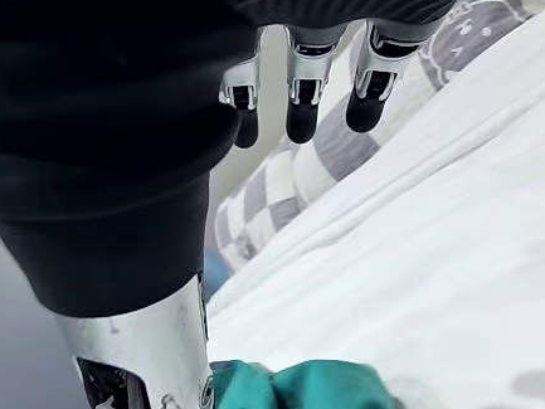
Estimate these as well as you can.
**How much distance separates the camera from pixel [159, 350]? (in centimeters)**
The depth is 7.3 centimeters.

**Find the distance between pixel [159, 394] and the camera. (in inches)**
Approximately 3.0 inches.

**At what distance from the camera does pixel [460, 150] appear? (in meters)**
Close to 0.398 meters.

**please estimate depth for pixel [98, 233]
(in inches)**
Its depth is about 2.3 inches.

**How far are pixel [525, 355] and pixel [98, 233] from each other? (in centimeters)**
About 15.5 centimeters, straight-line.

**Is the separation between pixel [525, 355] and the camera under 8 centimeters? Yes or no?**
no

